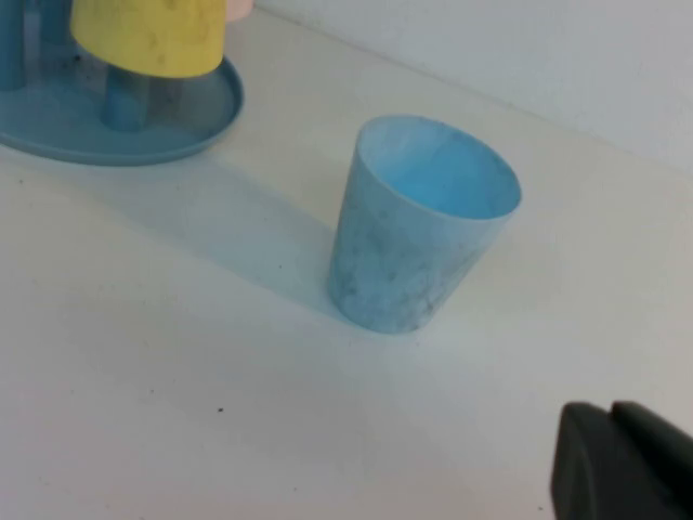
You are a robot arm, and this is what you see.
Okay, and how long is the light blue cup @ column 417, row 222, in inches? Around 4.2 inches long.
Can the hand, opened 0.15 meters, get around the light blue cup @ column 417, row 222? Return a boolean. True
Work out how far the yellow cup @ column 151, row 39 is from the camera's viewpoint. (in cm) About 31.4 centimeters from the camera.
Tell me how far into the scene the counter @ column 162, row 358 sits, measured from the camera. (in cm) Roughly 28.2 centimeters.
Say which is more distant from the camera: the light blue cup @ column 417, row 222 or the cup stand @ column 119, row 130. Farther: the cup stand
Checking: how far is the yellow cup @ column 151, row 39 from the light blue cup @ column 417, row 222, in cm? approx 15.7 centimeters
